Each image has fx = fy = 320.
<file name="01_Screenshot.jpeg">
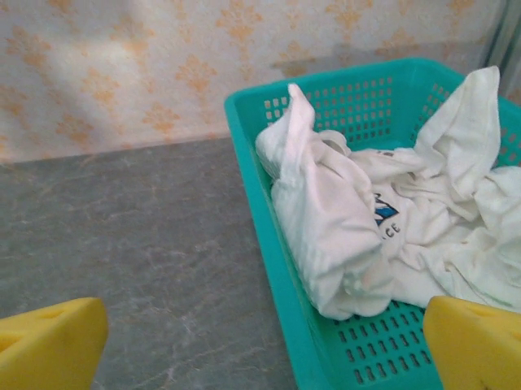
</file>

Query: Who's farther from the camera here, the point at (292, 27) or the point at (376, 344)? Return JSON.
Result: {"answer": "point at (292, 27)"}
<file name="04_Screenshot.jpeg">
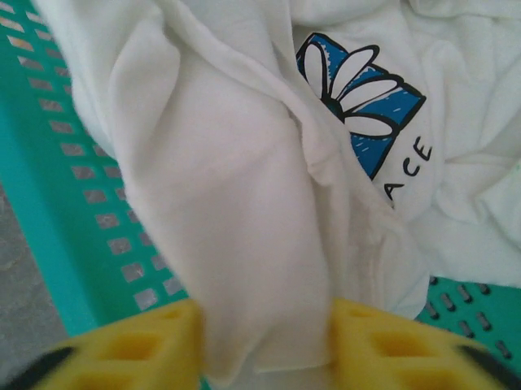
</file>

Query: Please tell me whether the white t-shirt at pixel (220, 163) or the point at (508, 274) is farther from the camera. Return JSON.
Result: {"answer": "point at (508, 274)"}
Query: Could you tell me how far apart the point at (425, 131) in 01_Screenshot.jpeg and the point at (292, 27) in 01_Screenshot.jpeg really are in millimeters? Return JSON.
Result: {"answer_mm": 217}
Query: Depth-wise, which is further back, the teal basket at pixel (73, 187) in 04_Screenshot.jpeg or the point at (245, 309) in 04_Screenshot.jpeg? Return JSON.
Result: {"answer": "teal basket at pixel (73, 187) in 04_Screenshot.jpeg"}
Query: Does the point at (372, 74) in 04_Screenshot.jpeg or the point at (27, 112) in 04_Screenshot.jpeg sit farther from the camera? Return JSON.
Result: {"answer": "point at (372, 74) in 04_Screenshot.jpeg"}
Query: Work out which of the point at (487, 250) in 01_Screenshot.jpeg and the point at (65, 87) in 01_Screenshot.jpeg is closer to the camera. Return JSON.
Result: {"answer": "point at (487, 250) in 01_Screenshot.jpeg"}
